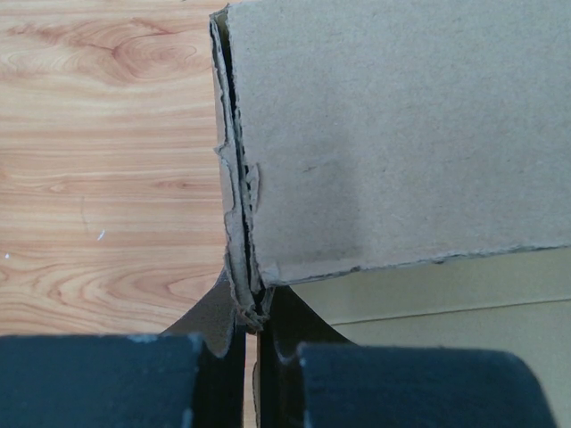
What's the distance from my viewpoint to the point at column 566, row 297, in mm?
243 millimeters.
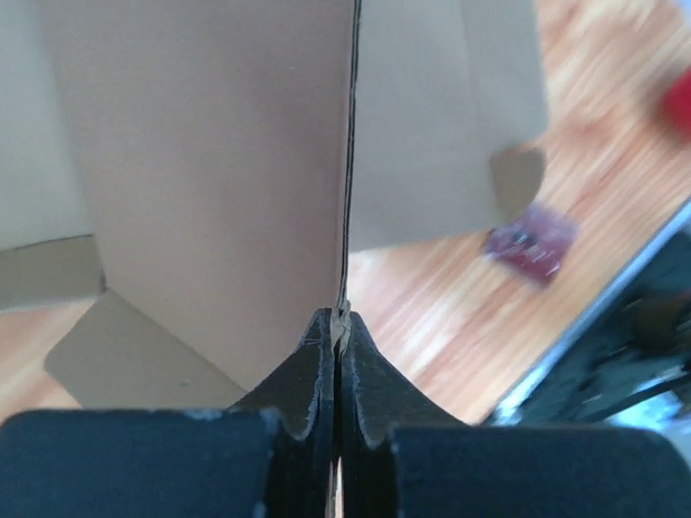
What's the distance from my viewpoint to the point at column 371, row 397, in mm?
82 millimeters.
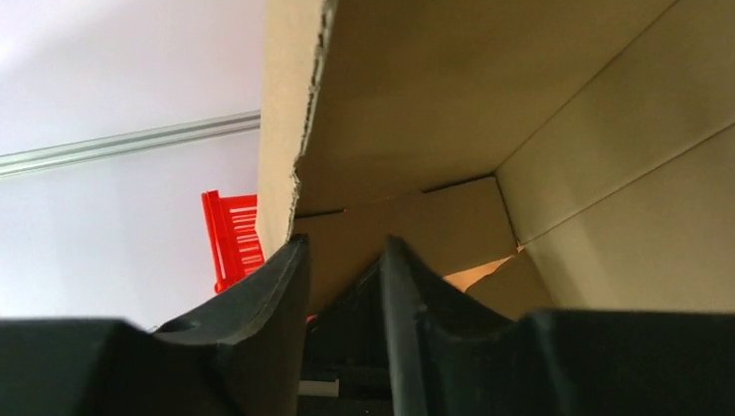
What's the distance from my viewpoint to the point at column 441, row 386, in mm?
69 millimeters.
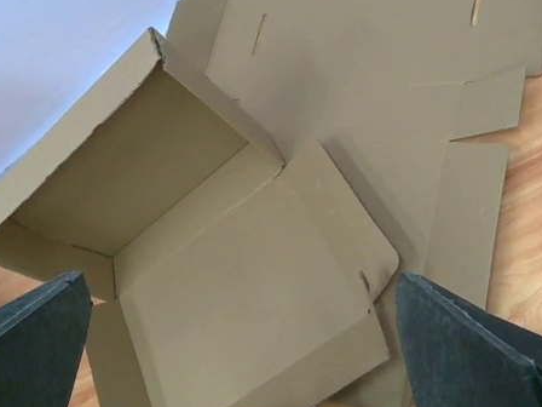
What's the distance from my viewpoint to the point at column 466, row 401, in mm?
102 millimeters.
